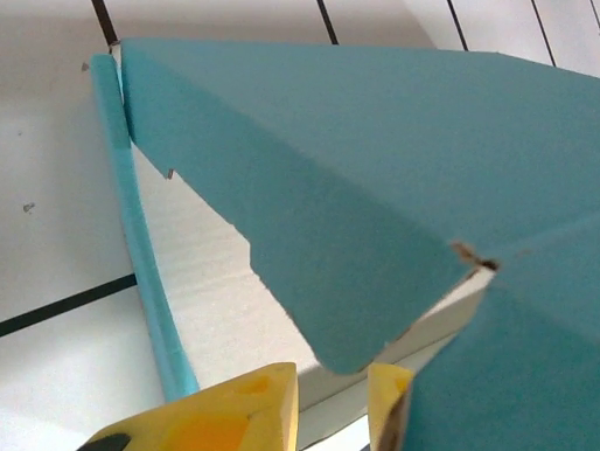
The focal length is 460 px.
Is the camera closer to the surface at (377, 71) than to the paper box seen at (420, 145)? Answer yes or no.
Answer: No
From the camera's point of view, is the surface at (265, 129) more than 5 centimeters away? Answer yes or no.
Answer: Yes
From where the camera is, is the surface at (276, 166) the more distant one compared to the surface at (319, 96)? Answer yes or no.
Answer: No
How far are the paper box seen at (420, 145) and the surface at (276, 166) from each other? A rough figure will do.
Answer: About 3 centimeters apart.
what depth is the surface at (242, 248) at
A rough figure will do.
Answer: It's about 18 centimeters away.
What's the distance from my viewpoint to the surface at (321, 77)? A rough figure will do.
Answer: Maybe 12 centimeters.
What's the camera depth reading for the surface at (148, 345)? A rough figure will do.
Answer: Its depth is about 15 centimeters.
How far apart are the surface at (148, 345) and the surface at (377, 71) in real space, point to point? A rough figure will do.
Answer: Straight line: 11 centimeters.
